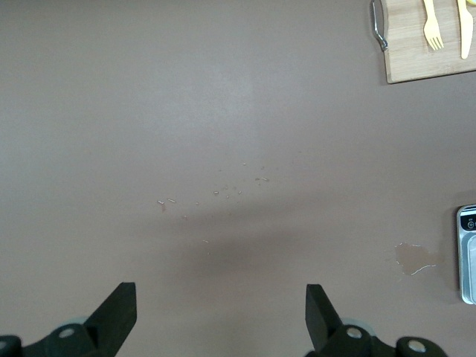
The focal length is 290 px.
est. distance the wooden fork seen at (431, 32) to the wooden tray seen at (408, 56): 5.5 cm
